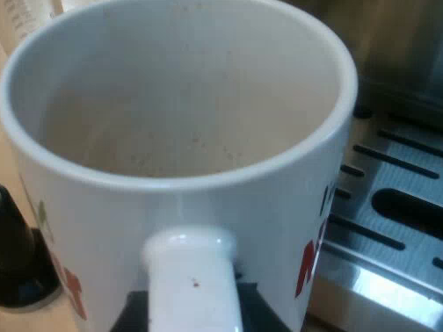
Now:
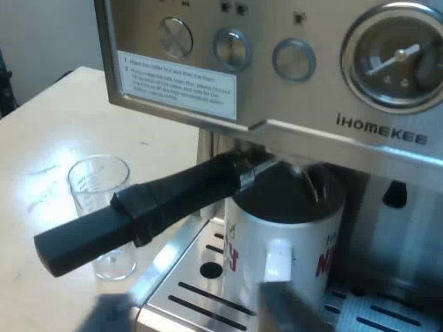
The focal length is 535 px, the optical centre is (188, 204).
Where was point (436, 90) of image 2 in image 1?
out of view
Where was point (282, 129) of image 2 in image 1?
out of view
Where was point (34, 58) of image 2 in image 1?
out of view
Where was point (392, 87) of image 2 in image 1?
out of view
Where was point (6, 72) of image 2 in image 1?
out of view
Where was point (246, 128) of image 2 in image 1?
out of view
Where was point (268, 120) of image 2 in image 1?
out of view
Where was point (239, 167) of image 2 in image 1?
out of view
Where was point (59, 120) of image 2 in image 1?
out of view
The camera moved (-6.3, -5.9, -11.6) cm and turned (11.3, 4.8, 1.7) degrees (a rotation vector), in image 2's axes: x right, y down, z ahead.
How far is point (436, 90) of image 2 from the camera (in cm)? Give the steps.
Same point in image 1: out of view, so can't triangulate
Estimated depth: about 21.9 cm
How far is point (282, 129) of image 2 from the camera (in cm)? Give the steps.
Same point in image 1: out of view, so can't triangulate
Estimated depth: about 26.4 cm
